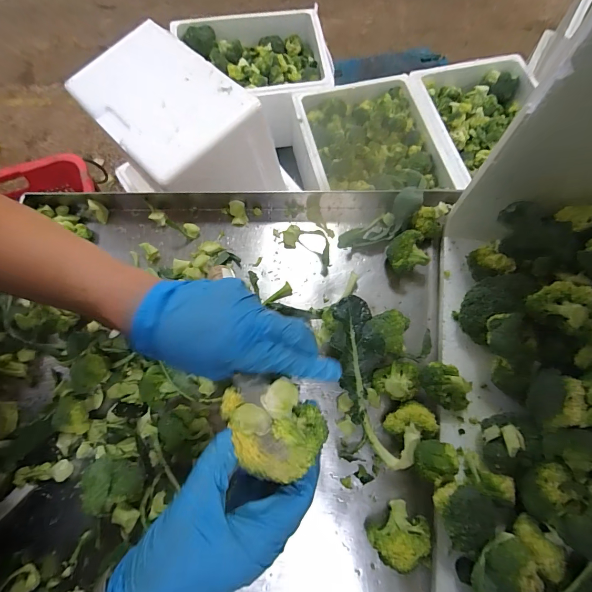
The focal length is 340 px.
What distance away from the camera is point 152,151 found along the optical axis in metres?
0.667

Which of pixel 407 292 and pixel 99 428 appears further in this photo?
pixel 407 292

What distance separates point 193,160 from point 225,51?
84.6 centimetres

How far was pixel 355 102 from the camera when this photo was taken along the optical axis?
1228 millimetres

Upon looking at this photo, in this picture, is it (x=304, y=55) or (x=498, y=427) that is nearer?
(x=498, y=427)

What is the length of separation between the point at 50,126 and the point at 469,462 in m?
1.980

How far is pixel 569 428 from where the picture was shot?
1.030 feet

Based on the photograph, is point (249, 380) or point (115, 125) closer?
point (249, 380)

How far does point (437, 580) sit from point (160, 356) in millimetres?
333

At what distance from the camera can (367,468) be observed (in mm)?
389

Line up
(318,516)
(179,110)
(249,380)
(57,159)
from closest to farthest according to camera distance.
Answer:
(249,380), (318,516), (179,110), (57,159)

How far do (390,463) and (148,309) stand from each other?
28.9 cm

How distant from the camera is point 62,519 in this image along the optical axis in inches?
14.60

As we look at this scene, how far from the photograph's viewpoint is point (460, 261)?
1.474 feet

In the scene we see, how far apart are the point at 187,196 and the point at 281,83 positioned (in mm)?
956

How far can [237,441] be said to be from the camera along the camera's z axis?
0.204 m

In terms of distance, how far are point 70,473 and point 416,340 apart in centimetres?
43.7

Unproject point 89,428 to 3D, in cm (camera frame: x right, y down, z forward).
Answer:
(-23.1, 14.9, 38.5)

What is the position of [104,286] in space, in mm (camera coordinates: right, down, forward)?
(-147, -7, 264)

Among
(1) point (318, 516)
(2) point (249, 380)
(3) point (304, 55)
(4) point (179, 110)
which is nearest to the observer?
(2) point (249, 380)

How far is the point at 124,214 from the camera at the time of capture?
500mm

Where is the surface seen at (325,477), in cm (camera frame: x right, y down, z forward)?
(3.3, 20.3, 38.5)

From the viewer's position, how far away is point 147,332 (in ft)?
0.823
